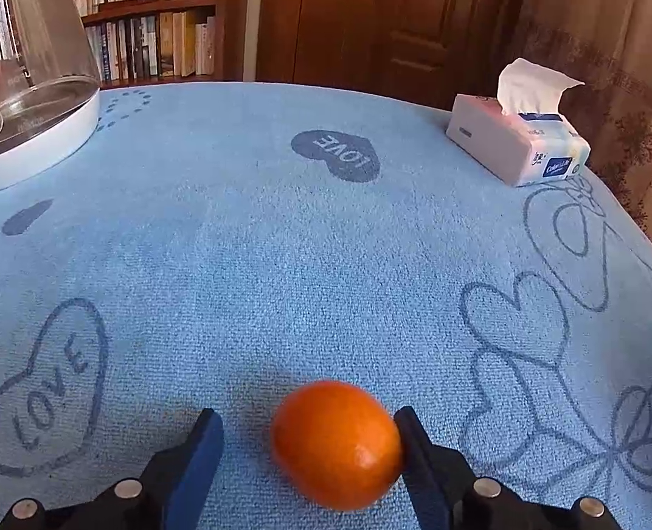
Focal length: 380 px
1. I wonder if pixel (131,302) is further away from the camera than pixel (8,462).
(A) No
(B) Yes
(B) Yes
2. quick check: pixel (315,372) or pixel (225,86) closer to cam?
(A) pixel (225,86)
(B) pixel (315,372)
(B) pixel (315,372)
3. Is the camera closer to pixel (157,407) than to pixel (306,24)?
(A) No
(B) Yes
(B) Yes
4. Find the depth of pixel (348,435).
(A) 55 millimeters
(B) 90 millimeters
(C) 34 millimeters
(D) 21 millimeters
(B) 90 millimeters
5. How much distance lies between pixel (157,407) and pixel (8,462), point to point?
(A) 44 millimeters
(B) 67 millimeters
(B) 67 millimeters
